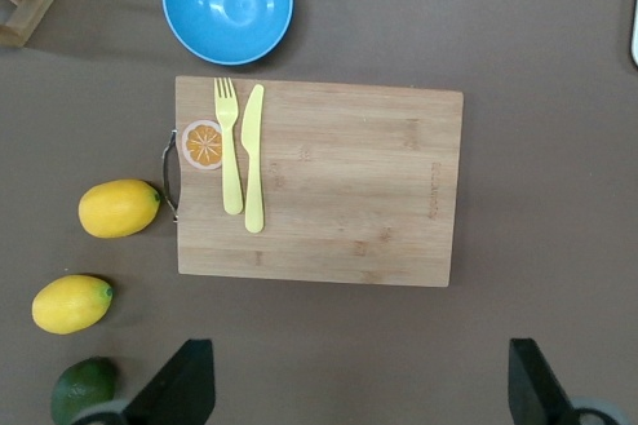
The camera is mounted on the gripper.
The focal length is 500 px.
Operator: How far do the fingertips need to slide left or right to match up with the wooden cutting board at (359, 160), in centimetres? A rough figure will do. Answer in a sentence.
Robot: The sideways correction needed to align the end effector with the wooden cutting board at (359, 160) is 3 centimetres to the left.
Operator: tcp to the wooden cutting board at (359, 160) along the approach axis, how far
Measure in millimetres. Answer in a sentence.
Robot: The forward offset of the wooden cutting board at (359, 160) from the gripper's fingertips along the approach axis is 427 millimetres.
